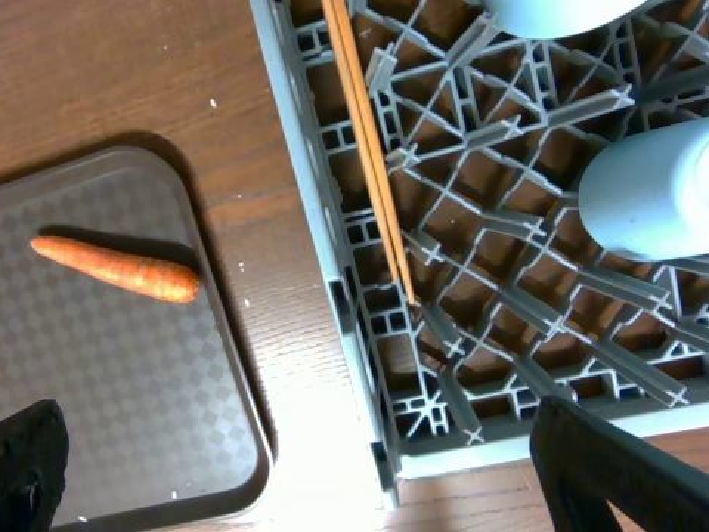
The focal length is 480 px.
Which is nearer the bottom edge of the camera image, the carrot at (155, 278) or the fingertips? The fingertips are closer to the bottom edge than the carrot at (155, 278).
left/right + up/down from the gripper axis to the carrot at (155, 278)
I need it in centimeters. The gripper should go 9.8 cm left and 8.3 cm down.
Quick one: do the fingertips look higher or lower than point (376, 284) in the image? The fingertips are lower in the image.
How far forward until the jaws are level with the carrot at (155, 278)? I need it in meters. About 0.240 m along the axis.
